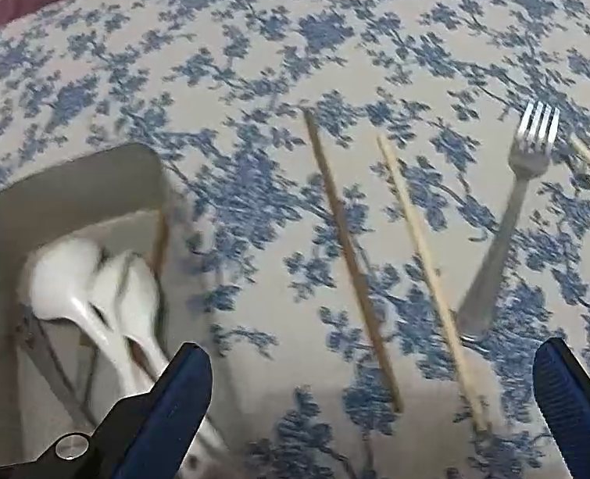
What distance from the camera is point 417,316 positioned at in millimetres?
230

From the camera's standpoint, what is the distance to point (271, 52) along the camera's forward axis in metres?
0.383

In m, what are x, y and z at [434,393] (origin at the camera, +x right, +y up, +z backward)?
(0.062, -0.071, -0.205)

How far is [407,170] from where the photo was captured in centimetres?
28.8

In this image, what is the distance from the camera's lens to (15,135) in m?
0.362

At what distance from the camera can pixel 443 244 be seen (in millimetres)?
253

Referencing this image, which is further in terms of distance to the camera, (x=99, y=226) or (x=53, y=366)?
(x=99, y=226)

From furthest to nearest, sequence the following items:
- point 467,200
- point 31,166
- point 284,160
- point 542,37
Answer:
point 542,37
point 31,166
point 284,160
point 467,200

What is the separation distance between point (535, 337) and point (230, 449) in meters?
0.156

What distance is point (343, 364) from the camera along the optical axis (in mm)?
220

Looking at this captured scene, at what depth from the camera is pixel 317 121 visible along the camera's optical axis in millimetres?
323

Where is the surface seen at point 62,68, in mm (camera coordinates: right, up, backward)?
(-237, 164, -419)

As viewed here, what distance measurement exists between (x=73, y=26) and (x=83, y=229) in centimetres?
32.9

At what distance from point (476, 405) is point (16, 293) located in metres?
0.262

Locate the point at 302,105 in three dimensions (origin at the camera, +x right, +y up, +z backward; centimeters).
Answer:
(0.4, 9.5, -33.5)

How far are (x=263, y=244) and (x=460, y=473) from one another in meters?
0.157

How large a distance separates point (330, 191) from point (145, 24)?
12.12 inches

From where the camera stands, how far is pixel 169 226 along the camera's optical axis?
278 millimetres

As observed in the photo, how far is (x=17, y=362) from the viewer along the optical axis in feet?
0.764

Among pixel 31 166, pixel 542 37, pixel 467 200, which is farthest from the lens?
pixel 542 37

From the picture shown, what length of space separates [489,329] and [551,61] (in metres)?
0.266

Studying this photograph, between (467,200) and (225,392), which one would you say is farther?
(467,200)

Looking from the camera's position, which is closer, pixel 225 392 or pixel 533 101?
pixel 225 392
